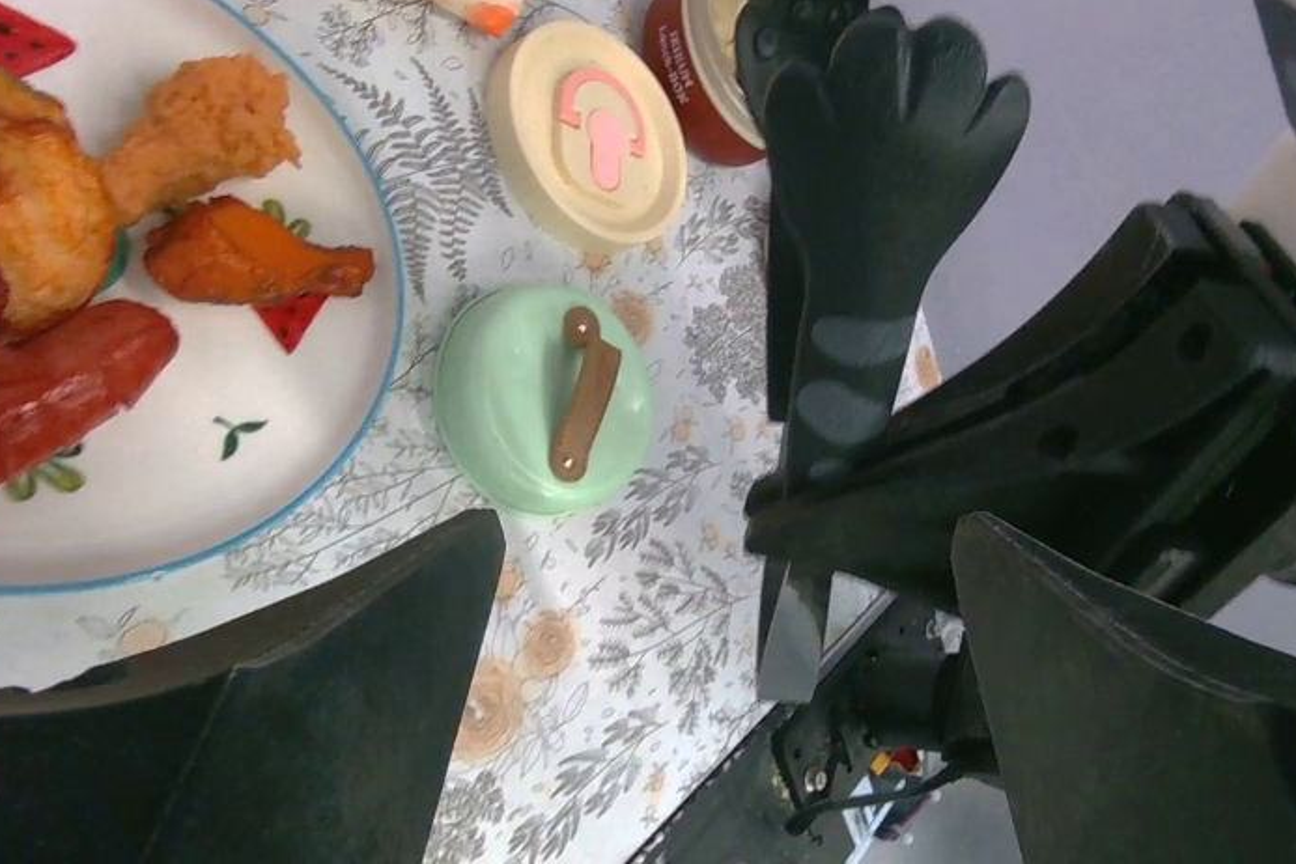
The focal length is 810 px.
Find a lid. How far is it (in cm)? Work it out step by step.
Location: (589, 150)
Edges: (530, 32), (642, 241)
Span in the image = √((642 - 530)² + (241 - 32)²) = 237 px
True span ≈ 11.1 cm
Depth = focal length × true span / span in the image = 810 × 11.1 / 237 = 37.9 cm
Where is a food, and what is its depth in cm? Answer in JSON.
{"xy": [210, 137], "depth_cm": 25.3}
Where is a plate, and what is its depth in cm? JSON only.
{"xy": [193, 471], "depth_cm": 26.2}
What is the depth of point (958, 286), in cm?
72.9
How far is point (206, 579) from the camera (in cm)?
26.8
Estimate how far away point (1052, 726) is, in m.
0.10
